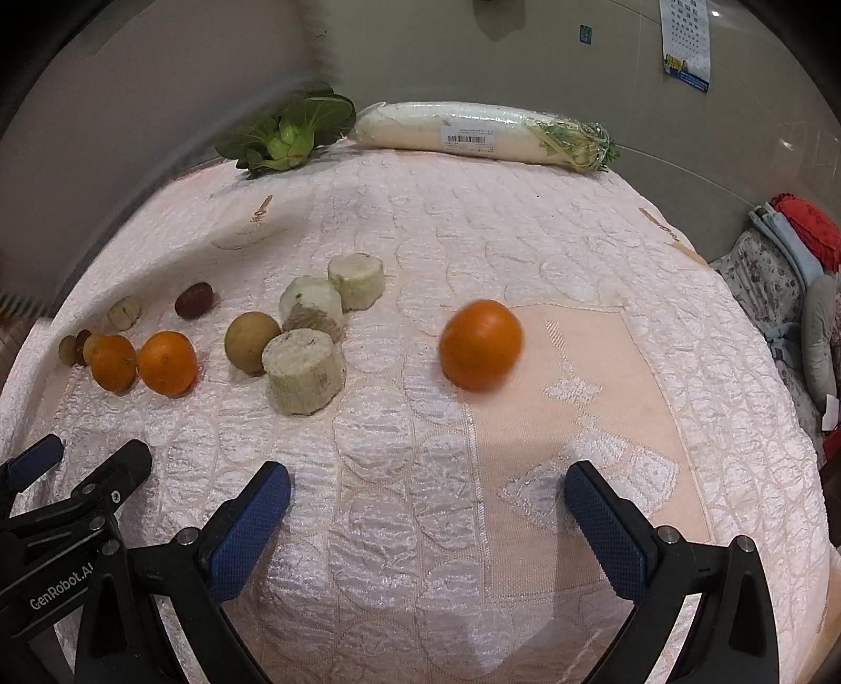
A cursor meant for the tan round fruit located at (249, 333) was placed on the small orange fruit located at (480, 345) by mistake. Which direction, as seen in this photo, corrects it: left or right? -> left
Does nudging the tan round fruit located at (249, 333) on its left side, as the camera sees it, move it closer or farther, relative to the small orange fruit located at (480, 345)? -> closer
